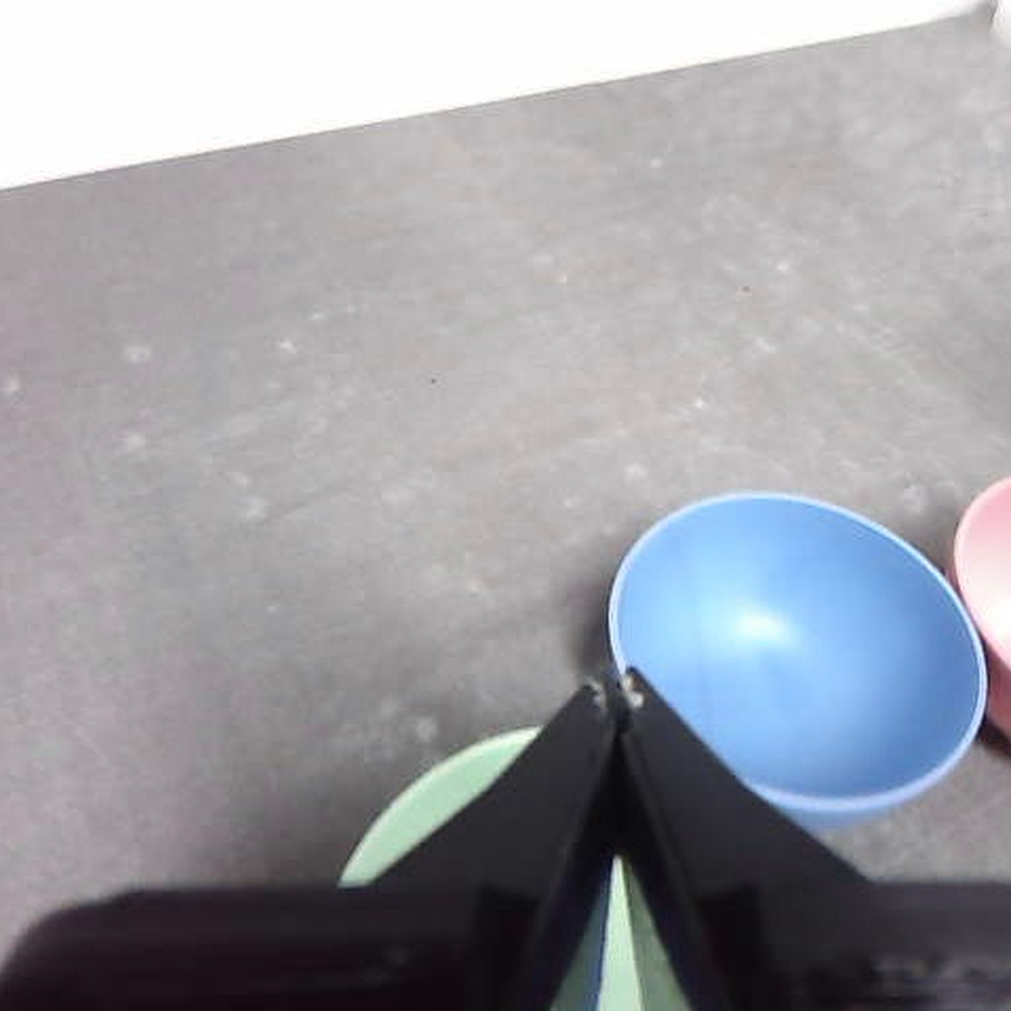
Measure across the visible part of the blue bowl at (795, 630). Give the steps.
True size: about 14.9 cm
Edge pixels: (666, 518), (946, 771)
Apparent size = sqrt((946 - 666)^2 + (771 - 518)^2) = 377 px
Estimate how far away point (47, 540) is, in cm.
46.8
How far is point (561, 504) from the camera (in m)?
0.514
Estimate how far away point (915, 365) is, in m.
0.619
